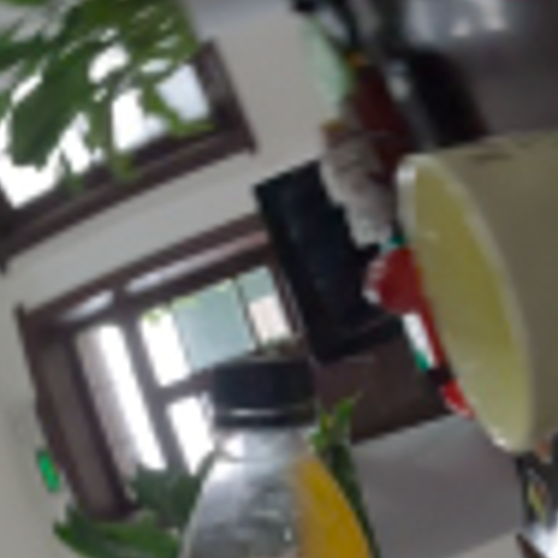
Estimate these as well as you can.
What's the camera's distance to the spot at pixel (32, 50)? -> Somewhere near 0.67 m.
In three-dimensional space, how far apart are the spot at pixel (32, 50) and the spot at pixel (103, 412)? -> They're about 4.06 m apart.
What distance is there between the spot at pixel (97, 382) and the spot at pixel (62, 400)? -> Just about 0.38 m.
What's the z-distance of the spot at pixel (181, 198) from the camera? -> I'd estimate 3.88 m.
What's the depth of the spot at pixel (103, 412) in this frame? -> Close to 4.26 m.
